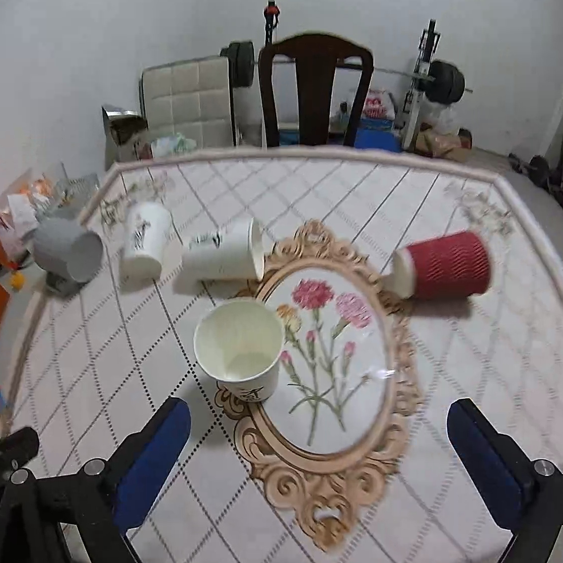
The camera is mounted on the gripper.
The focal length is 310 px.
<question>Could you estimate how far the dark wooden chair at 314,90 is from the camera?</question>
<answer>The dark wooden chair at 314,90 sits about 938 millimetres away.</answer>
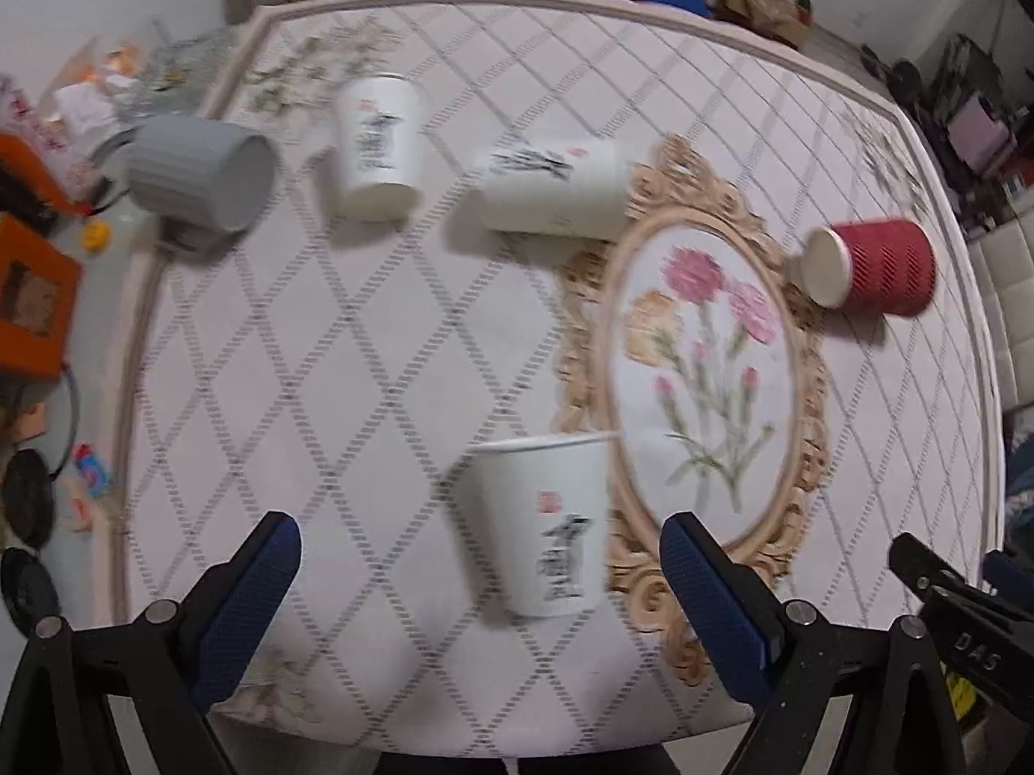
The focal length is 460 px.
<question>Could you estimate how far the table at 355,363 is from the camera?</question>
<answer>The table at 355,363 sits about 282 millimetres away.</answer>
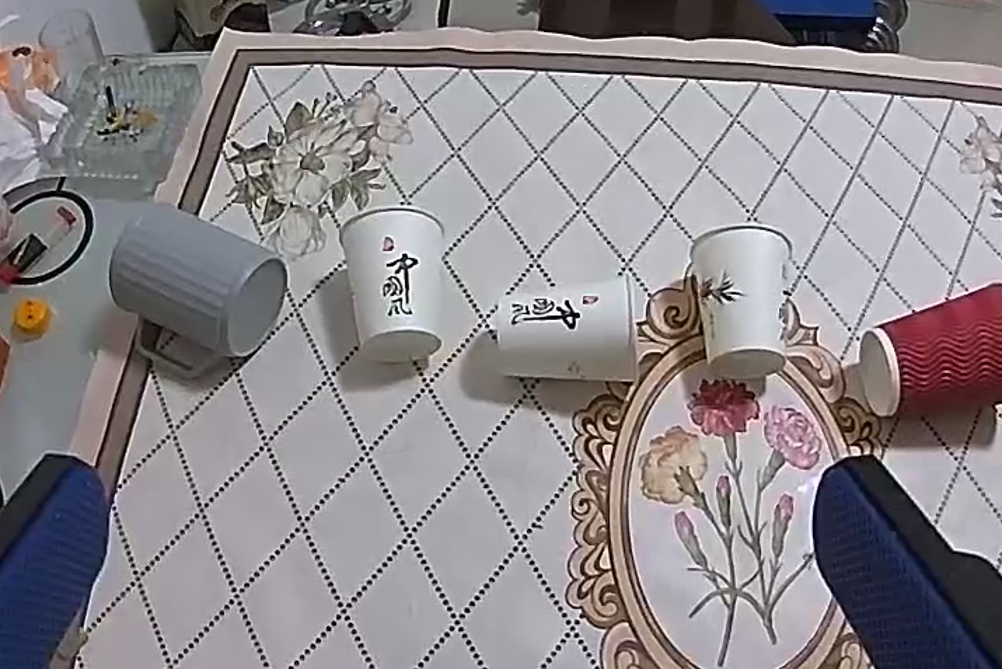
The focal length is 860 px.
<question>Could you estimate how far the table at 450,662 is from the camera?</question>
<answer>The table at 450,662 sits about 456 millimetres away.</answer>
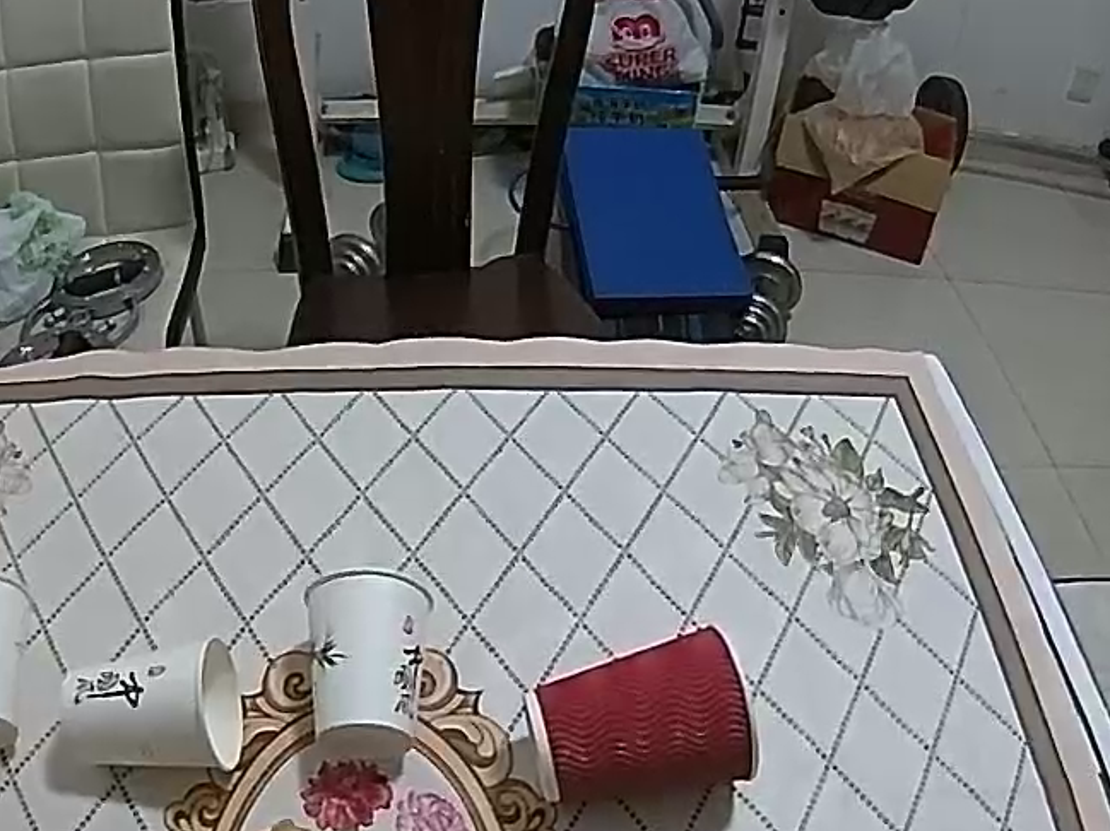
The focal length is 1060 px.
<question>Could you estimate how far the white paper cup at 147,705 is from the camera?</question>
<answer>The white paper cup at 147,705 sits about 516 millimetres away.</answer>
